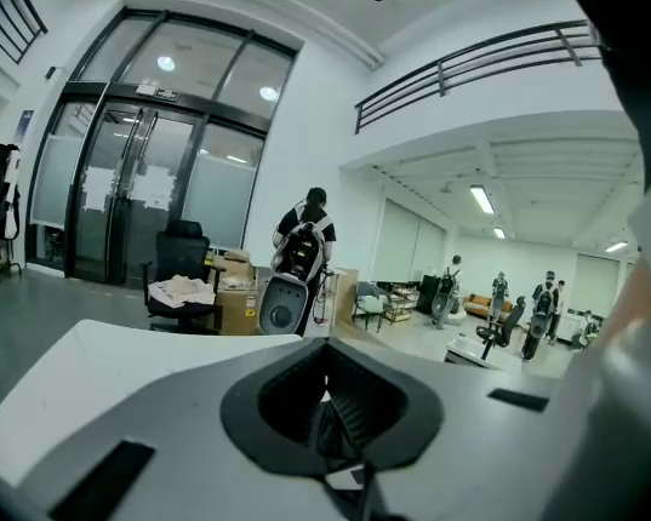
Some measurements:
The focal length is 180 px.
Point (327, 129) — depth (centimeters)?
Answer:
252.2 cm
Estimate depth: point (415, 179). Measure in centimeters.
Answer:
312.0 cm
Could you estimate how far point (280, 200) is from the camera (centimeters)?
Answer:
241.4 cm
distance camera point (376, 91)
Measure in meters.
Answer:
2.458 m
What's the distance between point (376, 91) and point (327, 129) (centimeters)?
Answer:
125.9 cm
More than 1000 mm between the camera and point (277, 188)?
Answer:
yes
